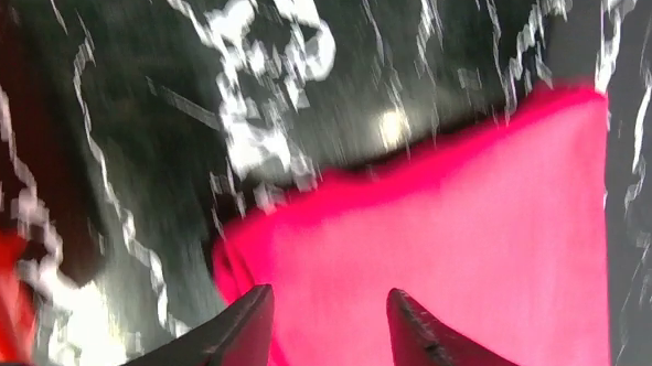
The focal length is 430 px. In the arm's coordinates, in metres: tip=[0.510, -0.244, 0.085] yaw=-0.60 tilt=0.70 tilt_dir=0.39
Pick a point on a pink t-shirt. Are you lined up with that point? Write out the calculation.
Pink t-shirt: at (467, 239)
Going straight down, the gripper lands at: (292, 264)
Error right in the image: about 0.094 m
Error up in the image: about 0.000 m
Image right, in the arm's axes = (cos(yaw), sin(yaw)) = (cos(-0.60), sin(-0.60)) = (0.825, -0.565)
Image up, in the arm's axes = (-sin(yaw), cos(yaw)) = (0.565, 0.825)
Move = error right * image right + error up * image up = 0.094 * (0.825, -0.565) + 0.000 * (0.565, 0.825) = (0.078, -0.053) m
New position = tip + move = (0.510, -0.244) + (0.078, -0.053) = (0.588, -0.297) m
Distance to move = sqrt(0.078^2 + (-0.053)^2) = 0.094 m
Lined up (within 0.02 m)? 0.094 >= 0.02, so no
